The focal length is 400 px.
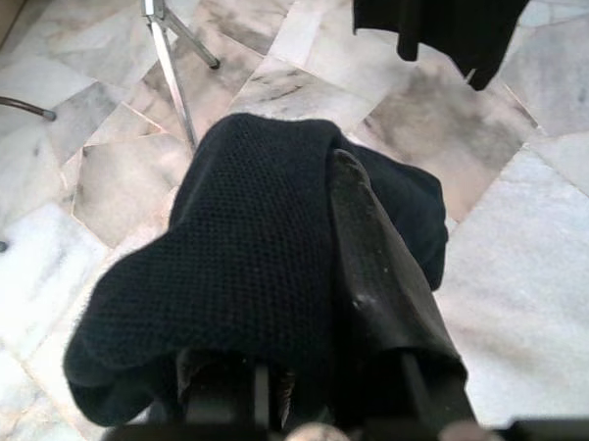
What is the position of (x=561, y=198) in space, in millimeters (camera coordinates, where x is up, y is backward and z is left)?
(42, -752, -502)

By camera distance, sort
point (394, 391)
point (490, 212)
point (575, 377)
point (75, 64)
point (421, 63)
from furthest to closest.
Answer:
point (75, 64) → point (421, 63) → point (490, 212) → point (575, 377) → point (394, 391)

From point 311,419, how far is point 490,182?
0.814 m

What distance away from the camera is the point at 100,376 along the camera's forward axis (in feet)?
0.250

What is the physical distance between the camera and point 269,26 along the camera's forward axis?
1.098 meters

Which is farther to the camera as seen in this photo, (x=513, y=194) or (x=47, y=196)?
(x=47, y=196)

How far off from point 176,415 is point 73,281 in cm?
91.7

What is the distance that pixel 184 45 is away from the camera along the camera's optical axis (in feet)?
3.721

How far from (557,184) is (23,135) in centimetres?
131.0

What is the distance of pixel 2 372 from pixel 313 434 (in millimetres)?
1005

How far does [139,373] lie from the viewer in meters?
0.075

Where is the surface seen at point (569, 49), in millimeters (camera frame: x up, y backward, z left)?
(379, -887, -610)

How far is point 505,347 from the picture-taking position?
66.0cm

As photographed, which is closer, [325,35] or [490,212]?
[490,212]

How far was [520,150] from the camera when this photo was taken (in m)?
0.805

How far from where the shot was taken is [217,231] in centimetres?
6.3

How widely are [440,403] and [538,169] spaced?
853 mm

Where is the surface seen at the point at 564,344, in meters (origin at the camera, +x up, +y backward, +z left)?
(-0.201, -0.646, -0.437)

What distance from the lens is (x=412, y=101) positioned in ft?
2.956

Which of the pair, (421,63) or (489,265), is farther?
(421,63)

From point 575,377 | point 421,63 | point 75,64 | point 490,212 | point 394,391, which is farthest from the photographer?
point 75,64

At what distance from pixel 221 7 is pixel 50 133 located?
0.612 m

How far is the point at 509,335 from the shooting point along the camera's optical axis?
66.8cm
